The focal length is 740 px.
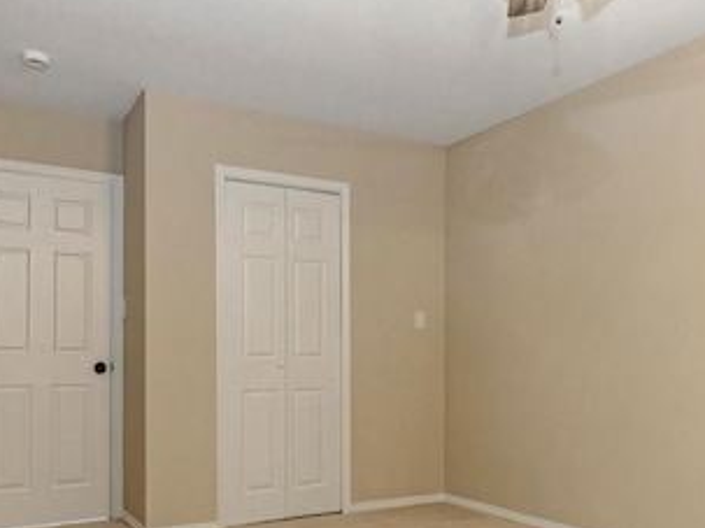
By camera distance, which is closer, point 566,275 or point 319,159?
point 566,275

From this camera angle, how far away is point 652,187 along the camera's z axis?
3527mm

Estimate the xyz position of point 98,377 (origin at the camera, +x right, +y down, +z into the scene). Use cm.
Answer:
(-150, 71, 475)

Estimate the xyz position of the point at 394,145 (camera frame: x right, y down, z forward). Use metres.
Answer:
(0.30, -0.78, 5.13)

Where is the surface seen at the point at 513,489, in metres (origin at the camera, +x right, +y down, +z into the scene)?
(0.97, 1.37, 4.31)

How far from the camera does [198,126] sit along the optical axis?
4.53m

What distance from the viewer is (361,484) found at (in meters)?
4.75

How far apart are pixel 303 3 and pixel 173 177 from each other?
1.50 m

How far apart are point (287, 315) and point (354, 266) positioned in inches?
21.9

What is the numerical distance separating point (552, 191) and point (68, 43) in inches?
99.3

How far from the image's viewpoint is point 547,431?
4.09 meters

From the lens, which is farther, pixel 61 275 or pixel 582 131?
pixel 61 275

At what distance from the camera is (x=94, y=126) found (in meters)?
4.93

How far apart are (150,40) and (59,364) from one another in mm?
2015

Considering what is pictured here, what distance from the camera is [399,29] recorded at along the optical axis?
3499mm

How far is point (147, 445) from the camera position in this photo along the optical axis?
4.20 metres

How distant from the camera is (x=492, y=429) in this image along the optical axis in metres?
4.56

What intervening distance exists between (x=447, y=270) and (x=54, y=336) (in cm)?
246

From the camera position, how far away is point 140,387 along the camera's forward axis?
4.33 meters

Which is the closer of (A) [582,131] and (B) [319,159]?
(A) [582,131]

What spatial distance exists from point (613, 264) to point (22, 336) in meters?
3.37
